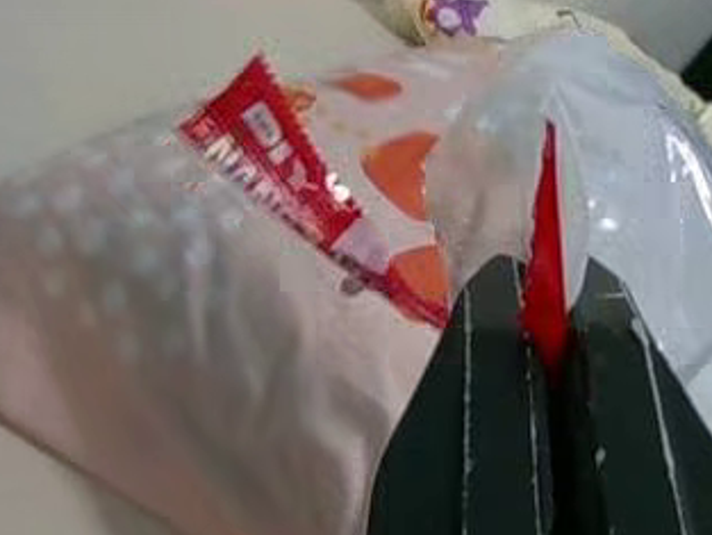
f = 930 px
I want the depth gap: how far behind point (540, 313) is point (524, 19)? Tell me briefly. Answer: Looks like 1103 millimeters.
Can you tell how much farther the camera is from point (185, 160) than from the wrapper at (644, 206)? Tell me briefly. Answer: That's about 346 millimeters.
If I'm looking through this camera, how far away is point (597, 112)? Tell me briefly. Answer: 134 millimeters from the camera.
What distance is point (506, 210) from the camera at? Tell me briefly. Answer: About 122 millimeters from the camera.
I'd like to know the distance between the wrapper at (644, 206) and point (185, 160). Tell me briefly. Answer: That's roughly 370 millimeters.
